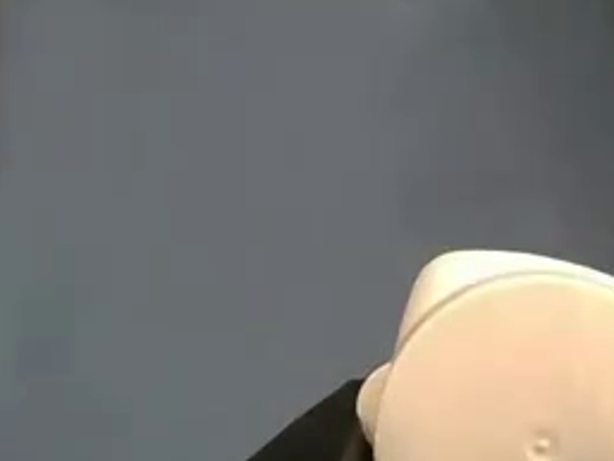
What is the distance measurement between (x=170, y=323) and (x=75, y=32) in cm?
20.0

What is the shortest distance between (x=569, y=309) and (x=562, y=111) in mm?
300

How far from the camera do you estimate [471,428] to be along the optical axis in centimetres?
8.6

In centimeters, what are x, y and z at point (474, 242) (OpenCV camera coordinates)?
(7.5, 0.5, 34.8)

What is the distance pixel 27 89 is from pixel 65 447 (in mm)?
210

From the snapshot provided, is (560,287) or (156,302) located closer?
(560,287)

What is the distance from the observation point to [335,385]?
1.114 feet

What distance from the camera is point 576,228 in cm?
33.4

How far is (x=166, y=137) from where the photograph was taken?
43.2cm

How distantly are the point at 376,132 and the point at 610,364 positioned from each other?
31.4 cm

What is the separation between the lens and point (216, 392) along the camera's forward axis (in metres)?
0.357

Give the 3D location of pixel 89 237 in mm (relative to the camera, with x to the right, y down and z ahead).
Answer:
(-105, 5, 418)

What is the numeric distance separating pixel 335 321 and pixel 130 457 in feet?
0.350

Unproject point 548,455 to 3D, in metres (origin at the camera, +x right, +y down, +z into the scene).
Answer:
(0.027, 0.026, 0.084)

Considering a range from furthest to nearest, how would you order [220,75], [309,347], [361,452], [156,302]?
[220,75], [156,302], [309,347], [361,452]

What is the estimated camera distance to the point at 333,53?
42.3 cm

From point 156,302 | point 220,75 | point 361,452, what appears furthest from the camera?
point 220,75

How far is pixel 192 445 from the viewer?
0.350 metres

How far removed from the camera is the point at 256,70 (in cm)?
43.4

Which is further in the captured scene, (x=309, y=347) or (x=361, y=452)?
(x=309, y=347)

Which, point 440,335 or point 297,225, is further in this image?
point 297,225

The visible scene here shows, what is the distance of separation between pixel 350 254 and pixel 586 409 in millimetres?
282

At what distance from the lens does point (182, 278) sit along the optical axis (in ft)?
1.278
